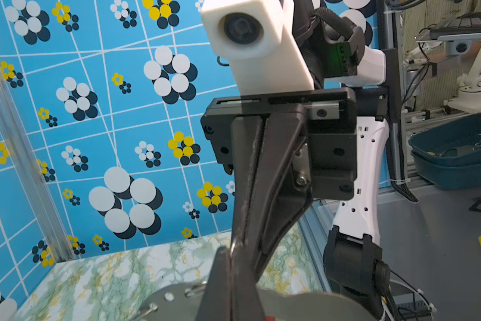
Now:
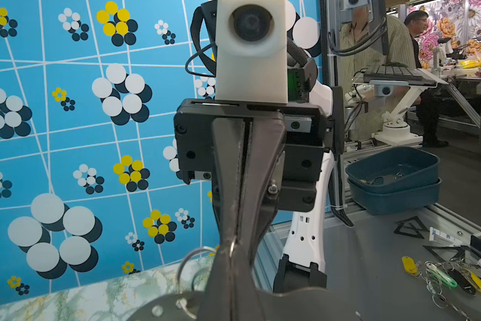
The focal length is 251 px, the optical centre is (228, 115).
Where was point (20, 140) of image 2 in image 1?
[90, 121]
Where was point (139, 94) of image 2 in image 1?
[185, 74]
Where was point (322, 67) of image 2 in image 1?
[378, 28]
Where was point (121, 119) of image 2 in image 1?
[171, 98]
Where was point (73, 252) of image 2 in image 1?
[140, 217]
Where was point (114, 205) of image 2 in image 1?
[170, 178]
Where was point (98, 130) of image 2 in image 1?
[152, 109]
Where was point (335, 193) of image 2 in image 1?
[396, 166]
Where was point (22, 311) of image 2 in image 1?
[105, 263]
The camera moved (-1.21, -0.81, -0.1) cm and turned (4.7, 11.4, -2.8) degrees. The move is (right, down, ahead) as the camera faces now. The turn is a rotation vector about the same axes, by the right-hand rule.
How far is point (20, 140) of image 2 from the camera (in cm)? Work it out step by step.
Match in image 1: (90, 121)
Lens distortion: small
Corrected for the turn = (90, 121) rotated by (-4.7, -11.4, 2.8) degrees = (14, 135)
Parallax in x = 14 - 20 = -6 px, too small to triangulate
Depth by eye ≈ 59.6 cm
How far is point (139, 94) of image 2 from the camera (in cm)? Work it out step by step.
Match in image 1: (185, 74)
Lens distortion: small
Corrected for the turn = (185, 74) rotated by (-4.7, -11.4, 2.8) degrees = (134, 90)
Parallax in x = 134 - 139 = -5 px, too small to triangulate
Depth by eye ≈ 62.6 cm
